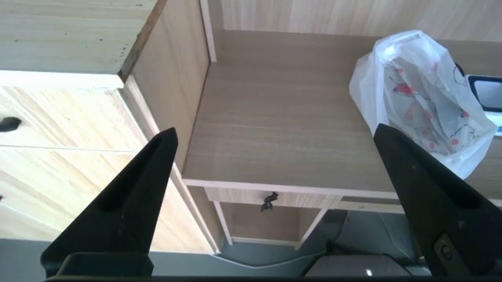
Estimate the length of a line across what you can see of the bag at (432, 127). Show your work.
Actual span ≈ 28.7 cm
Endpoints: (375, 42), (467, 177)
Span in the image = √((467 - 375)² + (177 - 42)²) = 163 px
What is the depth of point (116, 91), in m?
0.269
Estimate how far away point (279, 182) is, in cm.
46.3
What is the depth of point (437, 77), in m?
0.535
